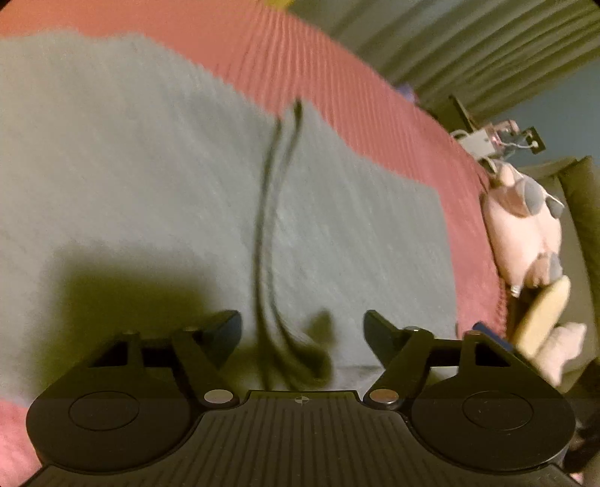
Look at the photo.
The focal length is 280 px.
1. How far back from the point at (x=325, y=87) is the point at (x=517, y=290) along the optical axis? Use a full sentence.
In this image, the point at (x=517, y=290) is behind the point at (x=325, y=87) by roughly 22.2 centimeters.
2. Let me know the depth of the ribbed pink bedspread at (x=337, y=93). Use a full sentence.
By my estimate, the ribbed pink bedspread at (x=337, y=93) is 35.1 centimeters from the camera.
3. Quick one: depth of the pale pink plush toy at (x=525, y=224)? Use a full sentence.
The image puts the pale pink plush toy at (x=525, y=224) at a depth of 52.5 centimeters.
